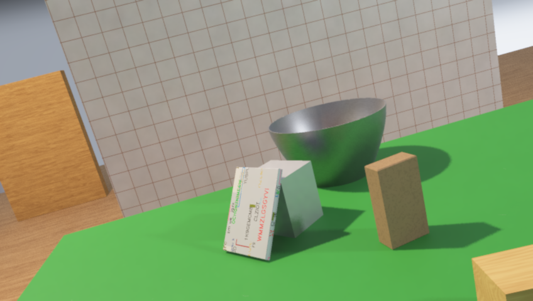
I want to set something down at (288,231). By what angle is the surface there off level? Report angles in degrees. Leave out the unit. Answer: 90
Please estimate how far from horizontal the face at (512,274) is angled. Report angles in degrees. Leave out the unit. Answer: 0
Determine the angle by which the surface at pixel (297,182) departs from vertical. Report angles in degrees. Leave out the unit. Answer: 0
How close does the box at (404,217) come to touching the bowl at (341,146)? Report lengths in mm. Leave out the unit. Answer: 104
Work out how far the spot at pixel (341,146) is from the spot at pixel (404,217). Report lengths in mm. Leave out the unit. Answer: 133
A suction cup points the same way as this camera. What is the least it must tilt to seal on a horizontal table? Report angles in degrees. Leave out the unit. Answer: 75
